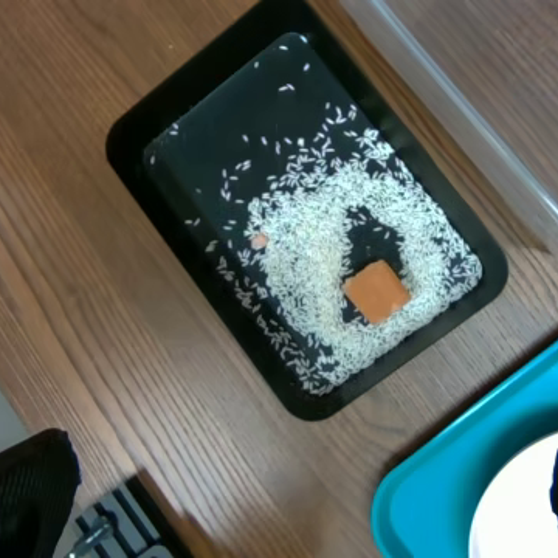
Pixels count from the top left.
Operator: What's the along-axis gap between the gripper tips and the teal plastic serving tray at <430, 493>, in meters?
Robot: 0.202 meters
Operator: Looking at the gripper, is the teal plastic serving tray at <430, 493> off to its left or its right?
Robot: Right
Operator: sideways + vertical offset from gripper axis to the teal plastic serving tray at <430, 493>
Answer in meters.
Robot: Right: 0.087 meters, down: 0.243 meters
